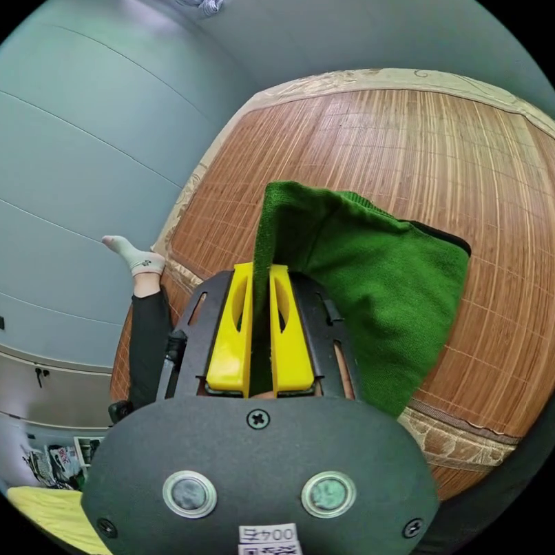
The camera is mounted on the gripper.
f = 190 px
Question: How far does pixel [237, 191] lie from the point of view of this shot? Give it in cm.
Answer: 44.5

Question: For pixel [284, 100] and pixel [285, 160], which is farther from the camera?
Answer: pixel [284, 100]

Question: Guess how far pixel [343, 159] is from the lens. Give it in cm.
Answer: 31.9

